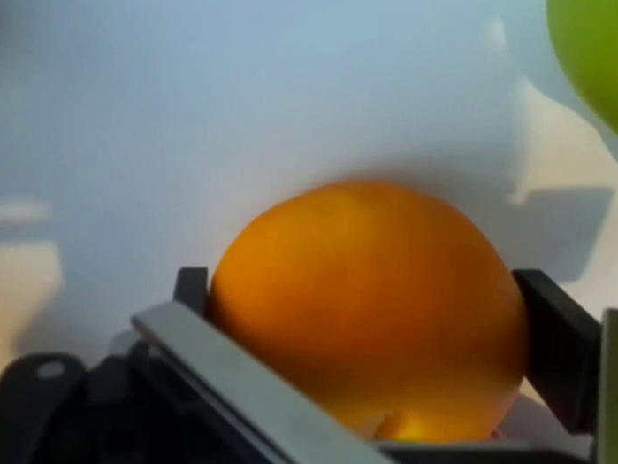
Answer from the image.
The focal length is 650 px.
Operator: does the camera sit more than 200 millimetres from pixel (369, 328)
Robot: No.
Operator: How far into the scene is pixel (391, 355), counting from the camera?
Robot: It's 130 millimetres away.
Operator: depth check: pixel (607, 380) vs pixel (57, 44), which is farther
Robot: Pixel (57, 44) is more distant.
